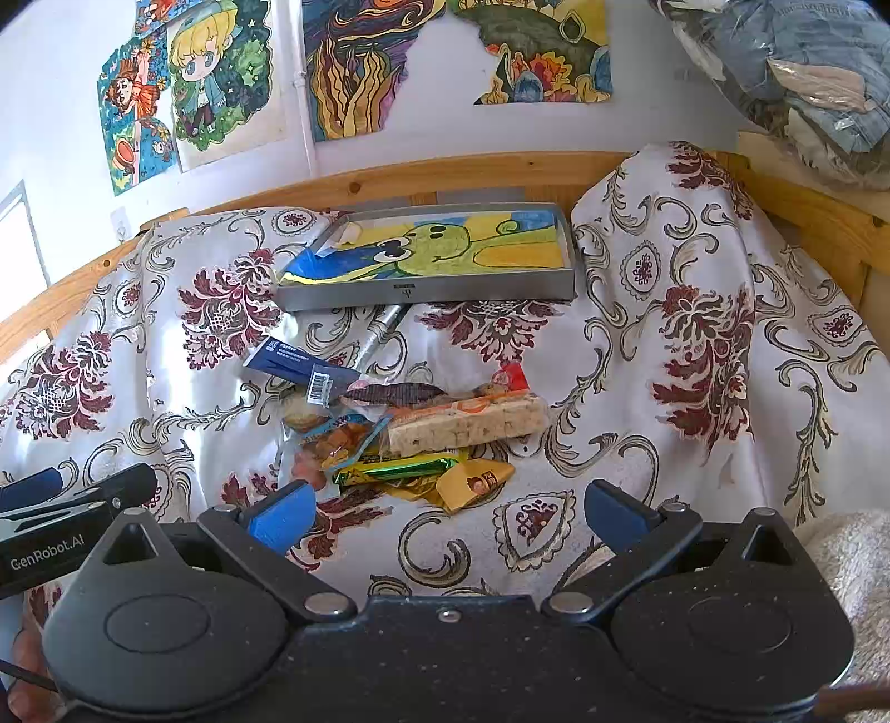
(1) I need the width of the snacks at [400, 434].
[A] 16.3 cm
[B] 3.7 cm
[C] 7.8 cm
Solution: B
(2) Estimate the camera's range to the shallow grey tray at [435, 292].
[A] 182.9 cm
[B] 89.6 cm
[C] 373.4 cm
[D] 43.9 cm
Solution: D
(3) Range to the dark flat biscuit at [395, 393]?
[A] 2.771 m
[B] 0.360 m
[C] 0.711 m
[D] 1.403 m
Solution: B
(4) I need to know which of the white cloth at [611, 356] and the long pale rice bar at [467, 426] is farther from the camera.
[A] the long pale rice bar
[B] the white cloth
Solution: B
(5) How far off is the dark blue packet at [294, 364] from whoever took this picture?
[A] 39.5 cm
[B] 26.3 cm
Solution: A
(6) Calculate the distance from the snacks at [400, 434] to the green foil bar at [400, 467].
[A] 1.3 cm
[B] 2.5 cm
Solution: B
